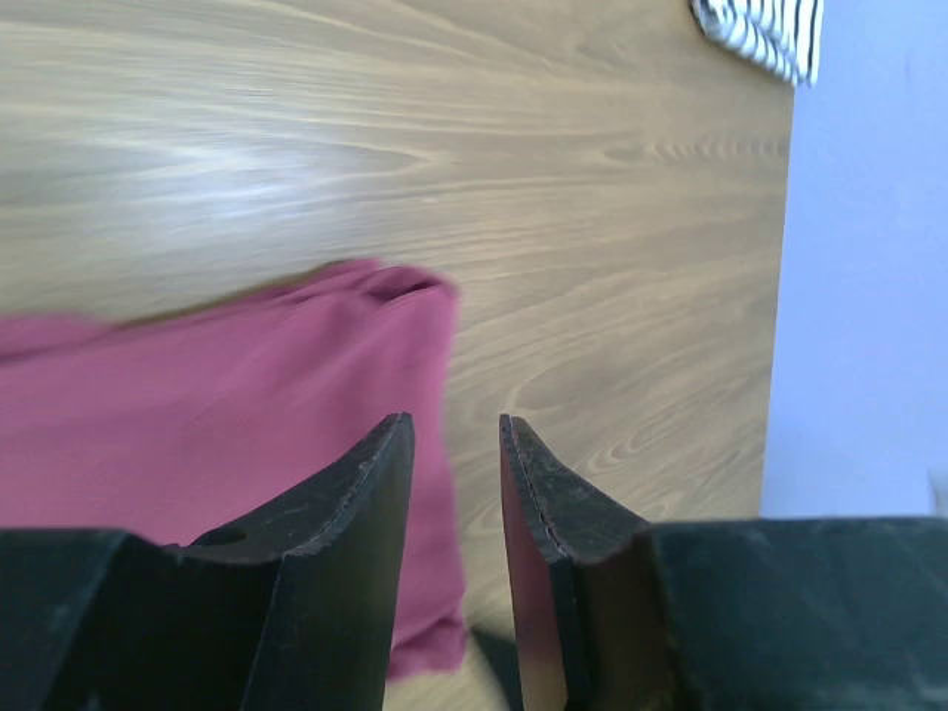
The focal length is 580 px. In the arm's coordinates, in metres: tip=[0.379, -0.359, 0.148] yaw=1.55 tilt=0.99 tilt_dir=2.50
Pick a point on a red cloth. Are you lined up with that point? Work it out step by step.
Red cloth: pixel (159, 430)
Where the gripper would land if lowered straight down: (267, 371)
Gap right in the picture ≈ -0.042 m
Gap up in the picture ≈ -0.018 m
Picture right, in the arm's axes = (cos(yaw), sin(yaw)) = (cos(1.55), sin(1.55)) = (0.021, 1.000)
Picture up, in the arm's axes = (-sin(yaw), cos(yaw)) = (-1.000, 0.021)
Move = gap right × picture right + gap up × picture up = -0.042 × (0.021, 1.000) + (-0.018) × (-1.000, 0.021) = (0.017, -0.042) m
Goal = tip + move = (0.379, -0.359) + (0.017, -0.042) = (0.396, -0.401) m
Length of the move = √(0.017² + (-0.042)²) = 0.045 m
Lined up (within 0.02 m)? 0.045 ≥ 0.02, so no
